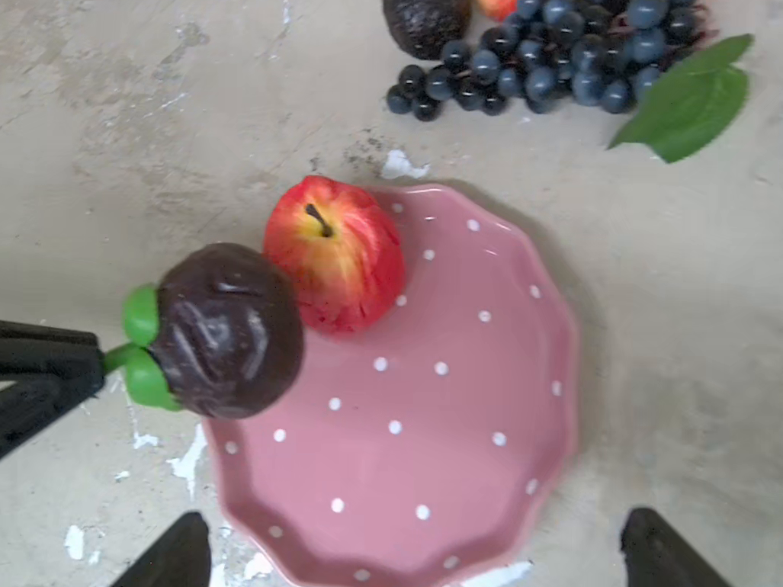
Operator: The grapes at <561, 40> gets reached by a sideways scan starting at the image centre if the scan goes which way, left or right? Answer in JSON.
Robot: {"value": "right"}
Operator: If only the left half of the picture were kept, would the grapes at <561, 40> be cropped out? Answer in JSON.
Robot: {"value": "yes"}
